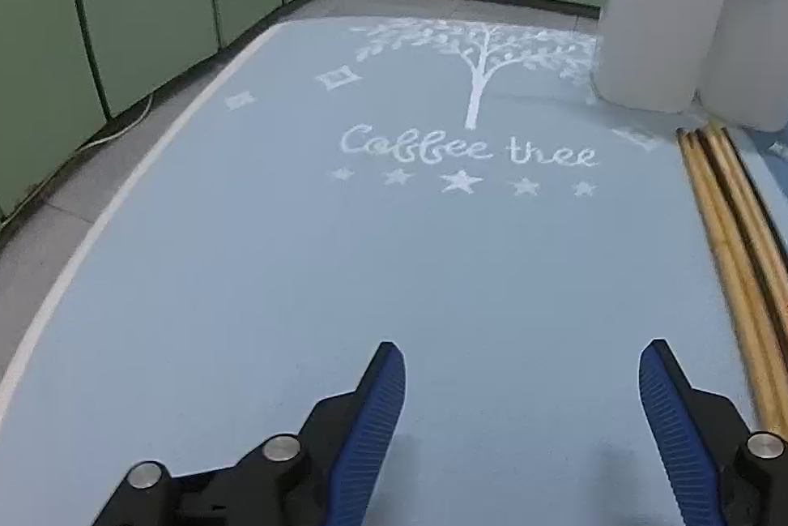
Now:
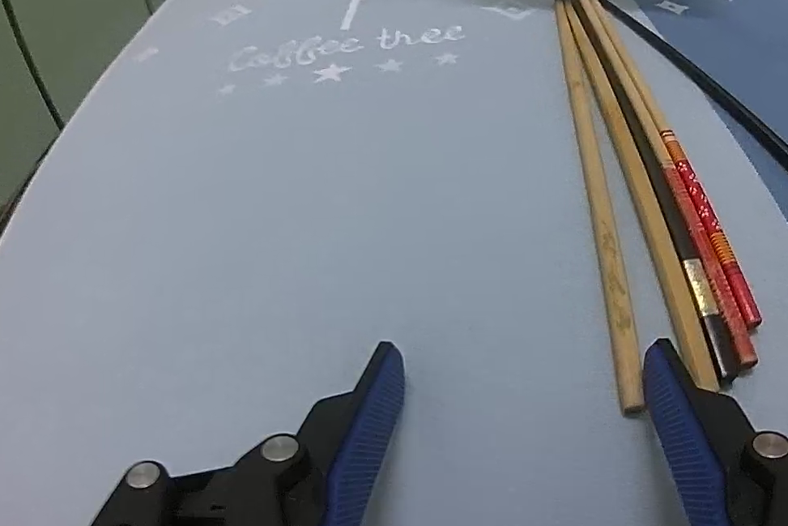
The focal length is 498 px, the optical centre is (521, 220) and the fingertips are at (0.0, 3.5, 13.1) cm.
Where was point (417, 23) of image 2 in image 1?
[547, 137]
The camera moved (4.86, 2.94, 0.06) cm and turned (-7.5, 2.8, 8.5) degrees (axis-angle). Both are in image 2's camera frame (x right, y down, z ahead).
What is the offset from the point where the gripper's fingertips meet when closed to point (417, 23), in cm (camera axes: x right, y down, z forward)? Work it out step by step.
Same point in image 1: (547, 137)
Lens distortion: too large to triangulate
Estimated depth ≈ 25.4 cm
Right of the camera ≈ -5.7 cm
Down from the camera ≈ -10.8 cm
From the fingertips = (right, down, depth) − fingertips = (-5.7, -10.8, 25.4) − (0.0, 3.5, 13.1) = (-5.7, -14.3, 12.3) cm
Between the fingers? no
